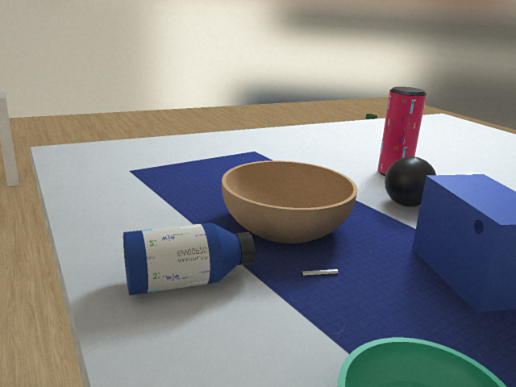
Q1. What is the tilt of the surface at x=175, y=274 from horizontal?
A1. 88 deg

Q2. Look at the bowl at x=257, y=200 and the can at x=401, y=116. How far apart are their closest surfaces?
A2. 17.4 centimeters

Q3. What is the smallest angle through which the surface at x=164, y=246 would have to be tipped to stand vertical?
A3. 53 deg

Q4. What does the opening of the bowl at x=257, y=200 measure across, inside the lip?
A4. 14.5 centimeters

